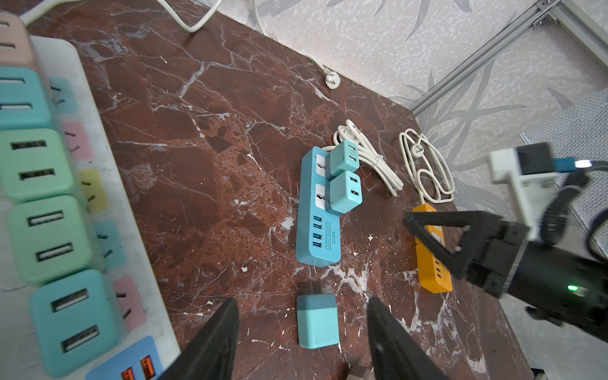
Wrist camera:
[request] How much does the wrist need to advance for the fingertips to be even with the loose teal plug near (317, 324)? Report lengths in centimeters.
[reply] About 7.6 centimeters.
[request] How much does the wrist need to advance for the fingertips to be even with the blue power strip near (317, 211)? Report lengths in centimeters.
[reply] About 17.3 centimeters.
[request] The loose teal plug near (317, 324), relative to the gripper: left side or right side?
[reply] Pretty sure it's right.
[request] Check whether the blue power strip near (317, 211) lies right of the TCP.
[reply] Yes.
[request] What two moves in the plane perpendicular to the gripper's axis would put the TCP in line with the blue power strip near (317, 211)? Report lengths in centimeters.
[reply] It's 1.9 centimeters right and 6.2 centimeters down.
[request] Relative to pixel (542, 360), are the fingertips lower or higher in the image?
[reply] The fingertips are higher in the image.
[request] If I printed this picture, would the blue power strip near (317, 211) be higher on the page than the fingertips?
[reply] Yes.
